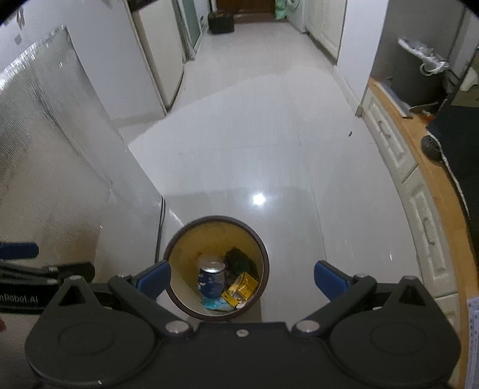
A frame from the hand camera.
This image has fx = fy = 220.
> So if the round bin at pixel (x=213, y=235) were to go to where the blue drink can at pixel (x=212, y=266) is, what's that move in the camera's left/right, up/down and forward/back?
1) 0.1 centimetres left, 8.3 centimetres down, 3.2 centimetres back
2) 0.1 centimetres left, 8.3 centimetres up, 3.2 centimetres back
1
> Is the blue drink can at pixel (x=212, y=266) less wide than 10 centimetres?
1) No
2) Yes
2
